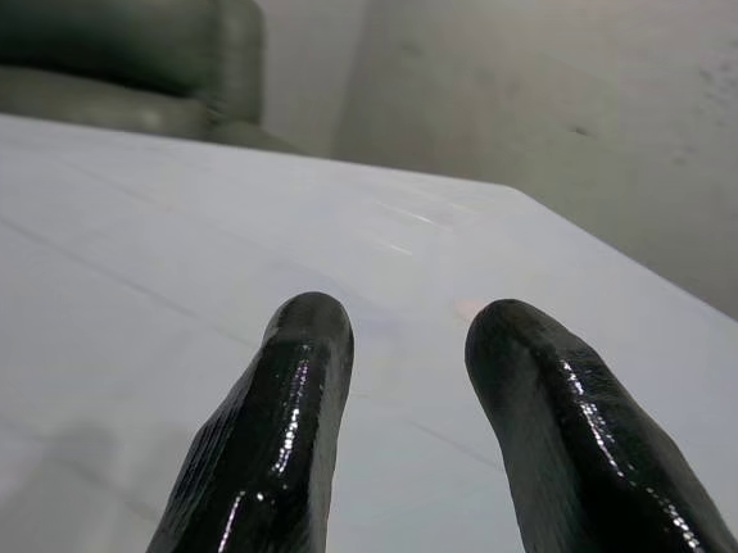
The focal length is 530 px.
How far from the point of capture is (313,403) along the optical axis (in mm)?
66

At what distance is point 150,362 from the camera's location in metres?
0.266

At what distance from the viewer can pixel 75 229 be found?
0.366 m

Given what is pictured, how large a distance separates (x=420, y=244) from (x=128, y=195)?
270 millimetres

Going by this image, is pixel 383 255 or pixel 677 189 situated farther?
pixel 677 189

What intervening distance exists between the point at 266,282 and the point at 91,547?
0.700 feet

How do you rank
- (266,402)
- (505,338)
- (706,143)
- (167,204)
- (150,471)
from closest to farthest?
(266,402), (505,338), (150,471), (167,204), (706,143)

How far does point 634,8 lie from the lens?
3.039ft

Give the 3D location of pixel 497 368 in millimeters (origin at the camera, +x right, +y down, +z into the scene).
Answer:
(23, 16, 92)

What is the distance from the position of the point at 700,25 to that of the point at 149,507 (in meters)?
1.046

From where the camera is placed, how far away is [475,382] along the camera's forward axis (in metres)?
0.104

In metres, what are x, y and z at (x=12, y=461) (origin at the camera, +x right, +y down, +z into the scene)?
(-0.134, 0.070, 0.197)

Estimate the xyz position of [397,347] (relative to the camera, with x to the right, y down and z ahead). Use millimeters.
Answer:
(19, 46, 340)

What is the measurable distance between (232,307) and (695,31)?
36.65 inches

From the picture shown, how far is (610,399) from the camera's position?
6.7 cm

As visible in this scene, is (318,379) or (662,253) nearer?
(318,379)

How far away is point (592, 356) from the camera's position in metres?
0.076

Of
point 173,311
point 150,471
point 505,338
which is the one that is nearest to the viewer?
point 505,338

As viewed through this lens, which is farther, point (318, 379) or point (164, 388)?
point (164, 388)

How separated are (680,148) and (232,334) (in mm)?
875

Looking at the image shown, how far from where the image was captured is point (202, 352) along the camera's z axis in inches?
11.17

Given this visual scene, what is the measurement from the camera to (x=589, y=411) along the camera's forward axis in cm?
6.5

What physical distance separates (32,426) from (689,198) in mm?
965
